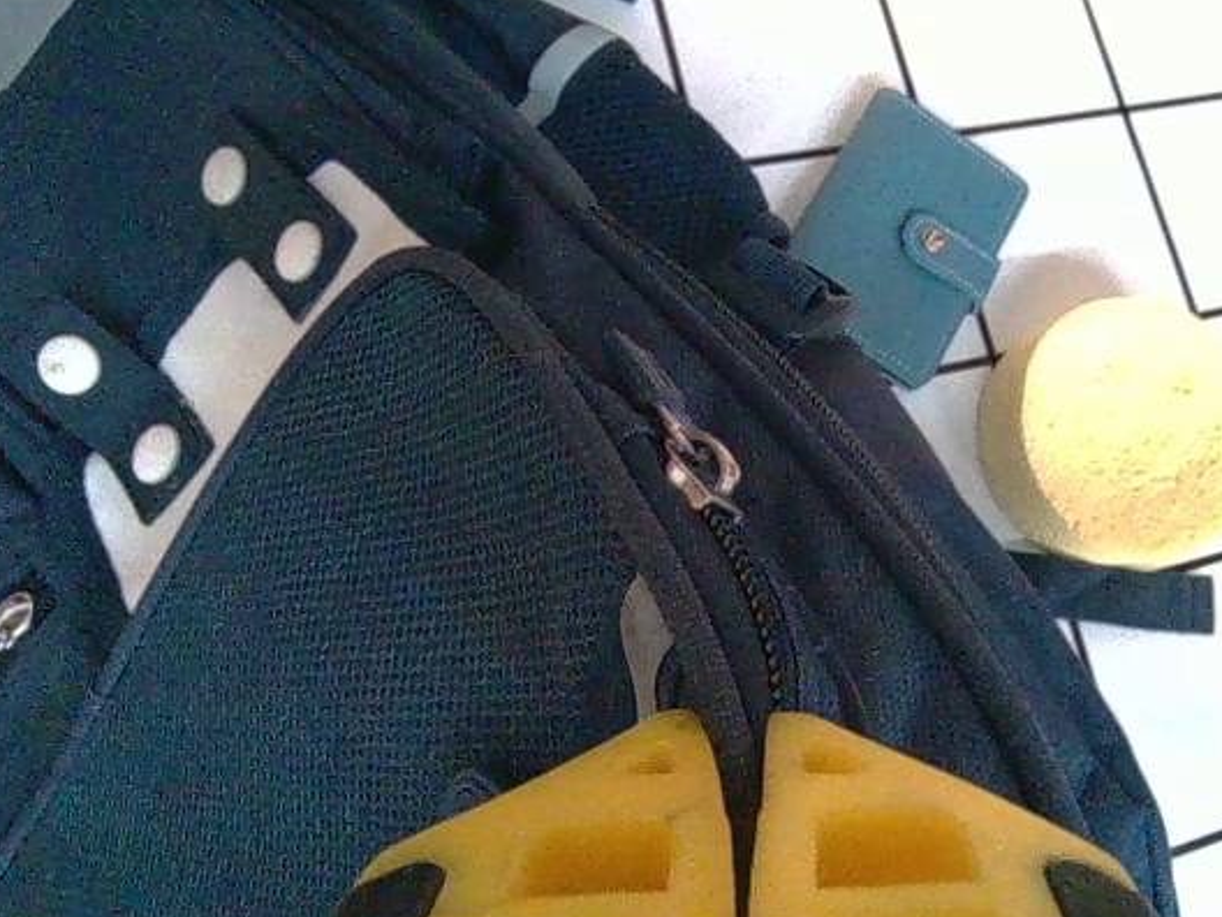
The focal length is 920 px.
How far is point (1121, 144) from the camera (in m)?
0.407
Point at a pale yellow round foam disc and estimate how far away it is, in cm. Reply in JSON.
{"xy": [1123, 431], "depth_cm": 33.8}
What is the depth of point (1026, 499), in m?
0.343
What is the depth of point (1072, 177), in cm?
39.9
